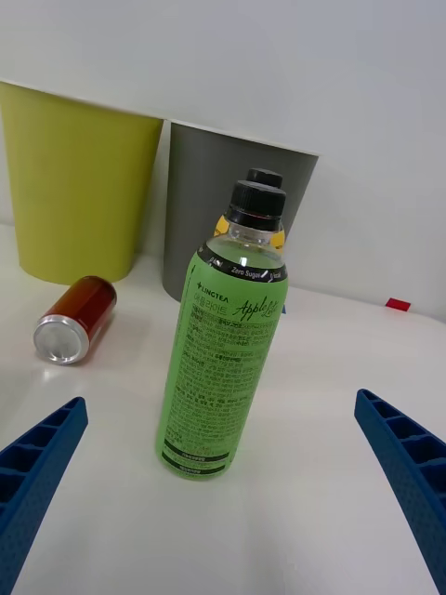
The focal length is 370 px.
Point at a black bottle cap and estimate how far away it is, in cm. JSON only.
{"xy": [264, 207], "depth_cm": 19.2}
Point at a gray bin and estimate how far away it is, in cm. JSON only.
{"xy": [203, 174], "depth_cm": 41.9}
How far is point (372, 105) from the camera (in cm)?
53.0
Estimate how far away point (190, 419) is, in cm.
23.7
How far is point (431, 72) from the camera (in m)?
0.507
